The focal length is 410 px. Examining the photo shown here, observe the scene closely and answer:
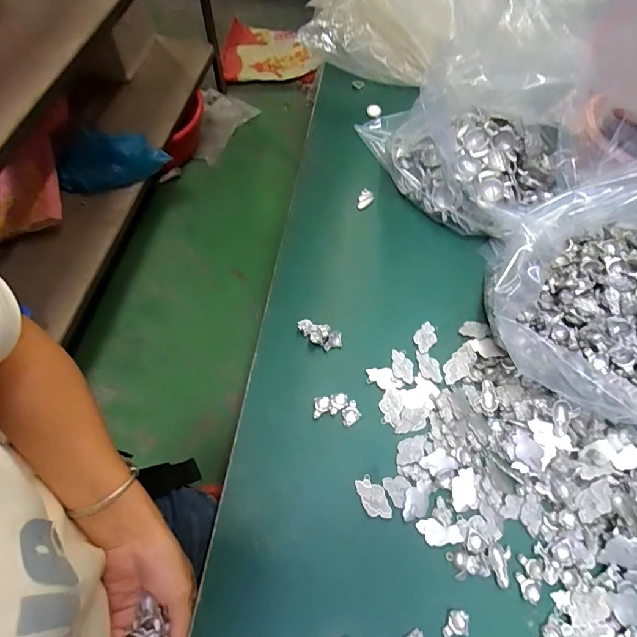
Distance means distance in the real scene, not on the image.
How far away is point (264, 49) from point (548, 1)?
52.43 inches

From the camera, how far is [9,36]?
73.6 cm

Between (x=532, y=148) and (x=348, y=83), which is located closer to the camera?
(x=532, y=148)

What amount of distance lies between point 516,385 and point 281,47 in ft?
5.518

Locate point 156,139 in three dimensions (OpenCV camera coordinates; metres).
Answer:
(-0.565, -0.627, 1.430)

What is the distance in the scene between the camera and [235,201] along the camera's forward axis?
1.457m

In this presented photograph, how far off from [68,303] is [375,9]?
103.1cm

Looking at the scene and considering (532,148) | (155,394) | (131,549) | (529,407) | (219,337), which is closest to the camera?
(131,549)

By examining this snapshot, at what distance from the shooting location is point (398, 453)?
37.8 centimetres

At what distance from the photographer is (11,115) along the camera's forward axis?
826 mm

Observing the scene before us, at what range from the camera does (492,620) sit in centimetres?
32.4

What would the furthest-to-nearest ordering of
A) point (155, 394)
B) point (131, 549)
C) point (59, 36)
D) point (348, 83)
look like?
point (155, 394)
point (59, 36)
point (348, 83)
point (131, 549)

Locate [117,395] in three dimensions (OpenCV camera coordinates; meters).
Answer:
(-0.533, 0.205, 1.083)

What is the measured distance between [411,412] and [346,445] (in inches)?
2.78

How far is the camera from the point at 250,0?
1.488 m

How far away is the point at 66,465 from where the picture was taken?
12.98 inches

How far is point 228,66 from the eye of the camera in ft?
5.373

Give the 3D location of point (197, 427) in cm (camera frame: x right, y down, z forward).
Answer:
(-30.6, 27.4, 103.1)

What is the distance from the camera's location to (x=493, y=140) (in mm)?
488

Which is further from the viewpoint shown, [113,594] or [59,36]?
[59,36]

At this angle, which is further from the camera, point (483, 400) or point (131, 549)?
point (483, 400)

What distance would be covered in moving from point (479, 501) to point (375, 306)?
21.4cm

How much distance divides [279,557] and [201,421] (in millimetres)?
743
